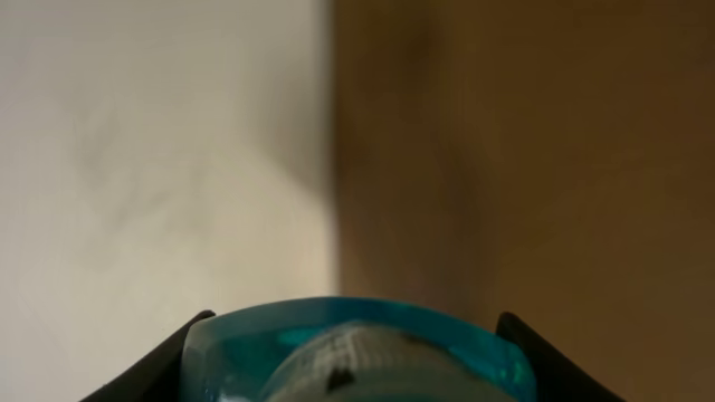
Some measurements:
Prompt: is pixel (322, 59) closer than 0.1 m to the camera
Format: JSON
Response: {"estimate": false}

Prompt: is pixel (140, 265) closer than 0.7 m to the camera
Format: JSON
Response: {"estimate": true}

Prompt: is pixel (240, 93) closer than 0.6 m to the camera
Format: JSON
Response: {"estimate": true}

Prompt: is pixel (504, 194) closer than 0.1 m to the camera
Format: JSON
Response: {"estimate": false}

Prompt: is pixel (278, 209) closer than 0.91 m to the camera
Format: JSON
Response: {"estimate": true}

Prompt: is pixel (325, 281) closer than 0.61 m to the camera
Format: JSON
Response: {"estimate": true}

